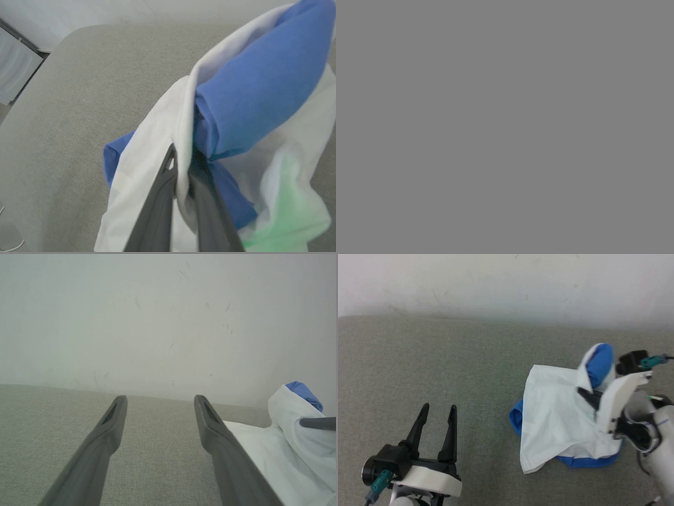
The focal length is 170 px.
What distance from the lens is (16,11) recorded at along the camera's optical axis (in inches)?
36.84

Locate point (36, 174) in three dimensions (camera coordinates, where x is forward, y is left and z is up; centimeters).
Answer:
(29.5, 21.5, -8.0)

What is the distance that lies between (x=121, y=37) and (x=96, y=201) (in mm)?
332

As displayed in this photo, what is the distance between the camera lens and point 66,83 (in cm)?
37.1

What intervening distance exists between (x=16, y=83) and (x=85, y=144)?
1.417 metres

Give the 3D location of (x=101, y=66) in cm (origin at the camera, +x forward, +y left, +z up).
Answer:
(35.5, 13.2, 11.9)

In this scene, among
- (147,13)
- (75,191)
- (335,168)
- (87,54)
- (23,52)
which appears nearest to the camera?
(335,168)

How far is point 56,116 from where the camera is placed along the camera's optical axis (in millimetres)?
334

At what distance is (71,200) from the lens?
245 mm

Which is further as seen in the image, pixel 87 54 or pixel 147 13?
pixel 147 13

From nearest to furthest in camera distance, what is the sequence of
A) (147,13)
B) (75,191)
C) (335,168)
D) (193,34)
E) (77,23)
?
1. (335,168)
2. (75,191)
3. (193,34)
4. (147,13)
5. (77,23)

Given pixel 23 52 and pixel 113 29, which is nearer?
pixel 113 29

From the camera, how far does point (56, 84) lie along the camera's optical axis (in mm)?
385

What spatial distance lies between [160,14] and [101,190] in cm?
48.7

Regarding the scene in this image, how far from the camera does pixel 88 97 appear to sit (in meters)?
0.320

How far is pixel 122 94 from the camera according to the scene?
29.0cm

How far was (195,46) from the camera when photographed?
282mm

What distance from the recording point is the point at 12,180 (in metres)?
0.319

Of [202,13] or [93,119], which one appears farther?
[202,13]

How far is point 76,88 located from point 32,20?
946mm

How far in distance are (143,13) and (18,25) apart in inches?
41.79

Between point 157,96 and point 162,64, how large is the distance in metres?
0.067

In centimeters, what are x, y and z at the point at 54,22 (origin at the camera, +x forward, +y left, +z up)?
(85.0, 54.6, 49.8)
